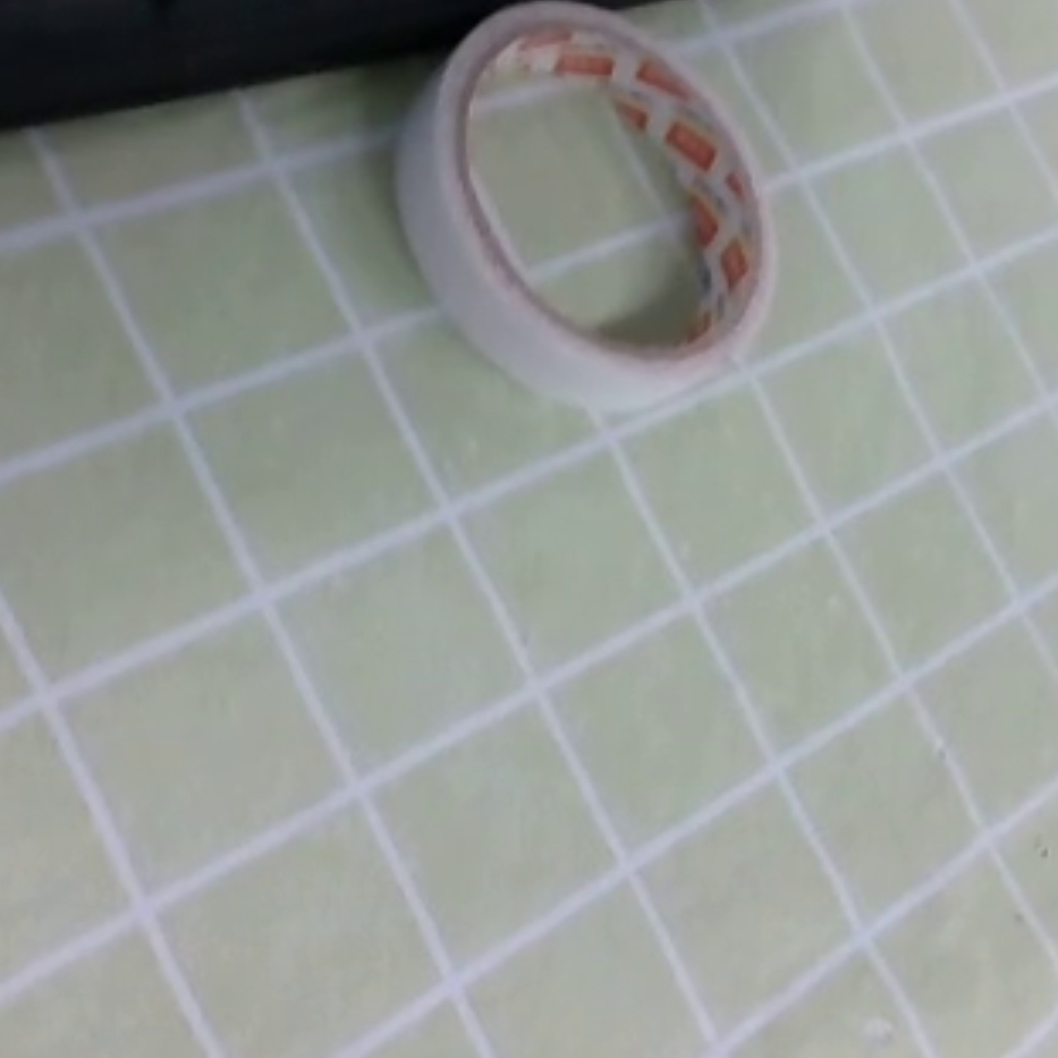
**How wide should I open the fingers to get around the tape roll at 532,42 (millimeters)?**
91 mm

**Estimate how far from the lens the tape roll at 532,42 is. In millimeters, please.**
463 mm

